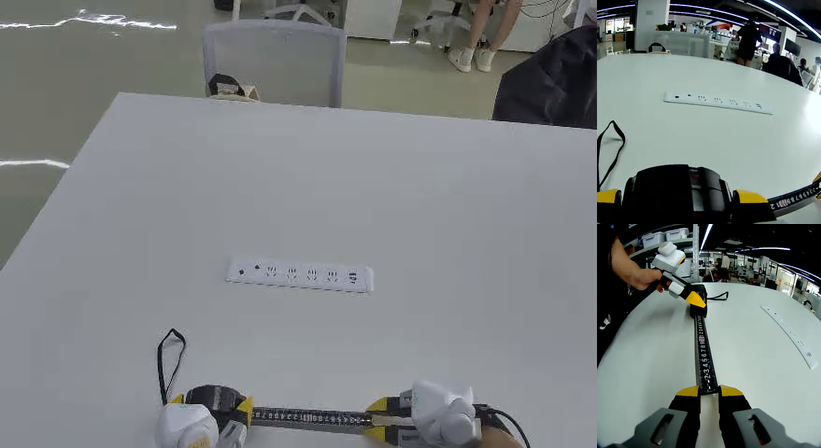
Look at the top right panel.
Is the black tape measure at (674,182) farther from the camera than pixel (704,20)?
No
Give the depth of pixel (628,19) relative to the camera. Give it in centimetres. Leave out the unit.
413.9
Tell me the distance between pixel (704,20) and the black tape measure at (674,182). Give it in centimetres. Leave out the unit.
680.9
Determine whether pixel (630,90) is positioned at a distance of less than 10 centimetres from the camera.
No
